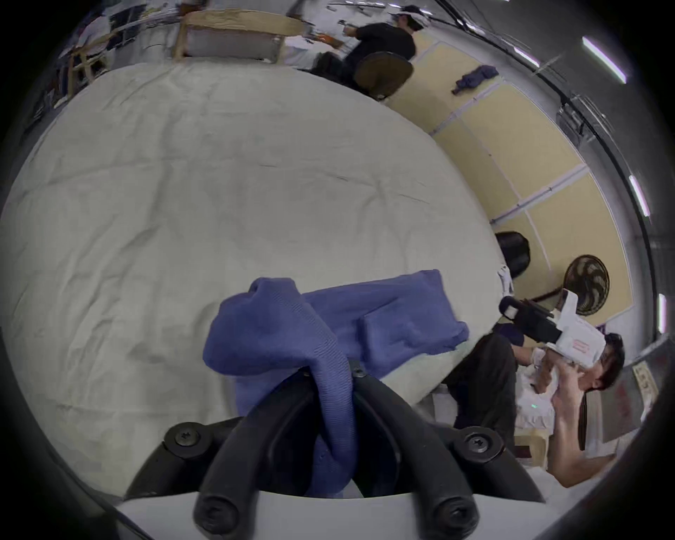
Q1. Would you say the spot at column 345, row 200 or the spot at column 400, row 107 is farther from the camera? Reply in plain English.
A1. Between the spot at column 345, row 200 and the spot at column 400, row 107, the object deeper in the scene is the spot at column 400, row 107.

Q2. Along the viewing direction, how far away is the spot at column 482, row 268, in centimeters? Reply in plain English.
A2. The picture puts the spot at column 482, row 268 at a depth of 60.7 cm.

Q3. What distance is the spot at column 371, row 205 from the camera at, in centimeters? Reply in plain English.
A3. The camera is separated from the spot at column 371, row 205 by 38.3 cm.

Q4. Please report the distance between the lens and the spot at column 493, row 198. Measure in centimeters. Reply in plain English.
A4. The depth of the spot at column 493, row 198 is 111.9 cm.

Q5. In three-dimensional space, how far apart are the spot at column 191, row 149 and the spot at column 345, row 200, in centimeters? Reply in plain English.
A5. Going straight from the spot at column 191, row 149 to the spot at column 345, row 200 covers 28.7 cm.

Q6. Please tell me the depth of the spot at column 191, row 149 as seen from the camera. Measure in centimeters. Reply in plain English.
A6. Looking through the camera, the spot at column 191, row 149 is about 22.7 cm away.

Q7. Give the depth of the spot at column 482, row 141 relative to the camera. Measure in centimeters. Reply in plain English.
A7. The spot at column 482, row 141 sits 108.8 cm from the camera.

